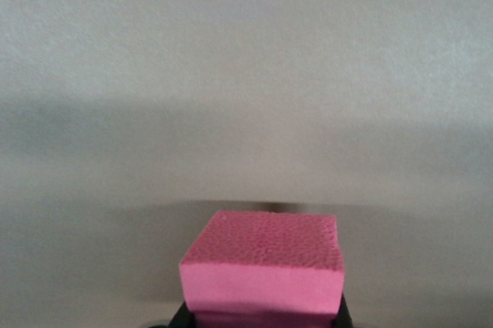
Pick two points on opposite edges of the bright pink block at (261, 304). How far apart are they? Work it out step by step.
Real size ≈ 5.5 cm
Edge pixels: (187, 304), (339, 304)
Size in pixels = 339 - 187 = 152 px
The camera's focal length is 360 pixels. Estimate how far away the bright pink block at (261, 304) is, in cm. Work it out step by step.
Depth = focal length * real size / size in pixels = 360 * 5.5 / 152 = 13.0 cm
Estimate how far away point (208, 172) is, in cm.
20.6
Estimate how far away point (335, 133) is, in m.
0.204
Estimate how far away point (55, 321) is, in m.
0.224
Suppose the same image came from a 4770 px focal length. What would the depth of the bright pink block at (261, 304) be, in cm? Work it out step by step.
Depth = focal length * real size / size in pixels = 4770 * 5.5 / 152 = 172.6 cm
